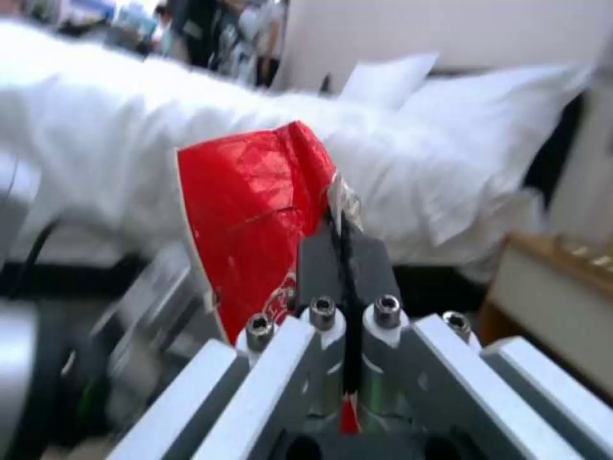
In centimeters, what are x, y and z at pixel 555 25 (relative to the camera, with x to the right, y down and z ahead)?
(92.6, -57.6, 115.1)

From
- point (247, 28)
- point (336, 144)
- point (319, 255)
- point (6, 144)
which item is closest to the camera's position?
point (319, 255)

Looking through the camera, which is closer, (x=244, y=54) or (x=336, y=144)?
(x=336, y=144)

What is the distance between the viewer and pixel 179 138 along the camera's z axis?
23.39 inches

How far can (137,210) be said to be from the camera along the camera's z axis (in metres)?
0.600

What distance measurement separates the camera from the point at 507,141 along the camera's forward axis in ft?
3.337

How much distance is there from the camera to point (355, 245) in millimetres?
121

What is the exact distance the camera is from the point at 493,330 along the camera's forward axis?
999mm

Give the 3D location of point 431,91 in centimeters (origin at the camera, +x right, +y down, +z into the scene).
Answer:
(52.8, -44.7, 131.6)

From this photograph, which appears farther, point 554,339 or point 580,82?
point 580,82

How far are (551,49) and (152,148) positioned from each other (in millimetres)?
1396

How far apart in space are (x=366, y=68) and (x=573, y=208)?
145.7 centimetres

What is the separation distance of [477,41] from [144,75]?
1486 mm

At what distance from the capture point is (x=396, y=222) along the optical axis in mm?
814

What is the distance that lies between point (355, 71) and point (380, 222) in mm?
1787

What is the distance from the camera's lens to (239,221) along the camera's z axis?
0.159 metres

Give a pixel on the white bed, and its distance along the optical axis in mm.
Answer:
[114,147], 557 mm

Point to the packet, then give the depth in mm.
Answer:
(252,211), 159 mm

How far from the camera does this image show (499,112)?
1.049 m
